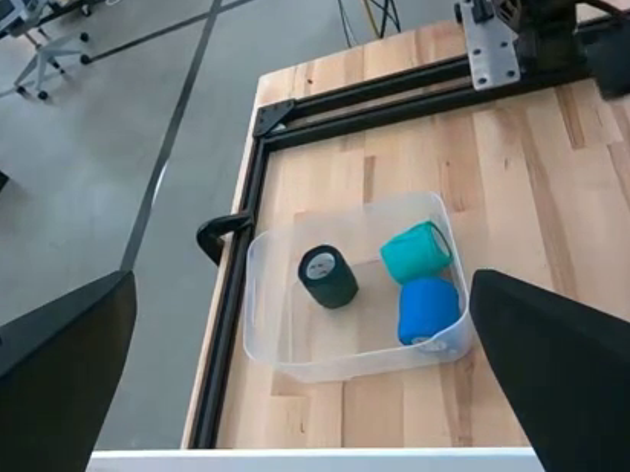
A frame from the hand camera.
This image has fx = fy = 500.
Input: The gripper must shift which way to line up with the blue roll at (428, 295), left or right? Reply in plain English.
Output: The blue roll at (428, 295) lies to the gripper's right.
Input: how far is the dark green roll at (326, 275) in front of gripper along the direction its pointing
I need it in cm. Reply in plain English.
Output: The axial distance from the jaws to the dark green roll at (326, 275) is 31.9 cm.
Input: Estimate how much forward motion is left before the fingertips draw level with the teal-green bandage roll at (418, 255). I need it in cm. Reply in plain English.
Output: Only counting the approach direction, the teal-green bandage roll at (418, 255) is forward of the fingertip plane by 31.3 cm.
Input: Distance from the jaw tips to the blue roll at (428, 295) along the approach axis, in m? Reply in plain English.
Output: The approach-axis offset between the TCP and the blue roll at (428, 295) is 0.281 m.
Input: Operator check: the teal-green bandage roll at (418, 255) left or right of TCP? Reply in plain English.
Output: In the photo, the teal-green bandage roll at (418, 255) is found to the right of the gripper.
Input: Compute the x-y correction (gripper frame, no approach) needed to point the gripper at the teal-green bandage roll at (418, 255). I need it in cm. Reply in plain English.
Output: The in-plane displacement from the gripper axis to the teal-green bandage roll at (418, 255) amounts to 13.3 cm to the right and 14.6 cm down.
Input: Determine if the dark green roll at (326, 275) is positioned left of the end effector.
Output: no
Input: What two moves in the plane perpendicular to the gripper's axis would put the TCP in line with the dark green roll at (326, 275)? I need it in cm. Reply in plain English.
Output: The sideways and vertical offset from the gripper's axis to the dark green roll at (326, 275) is 5.0 cm to the right and 17.0 cm down.
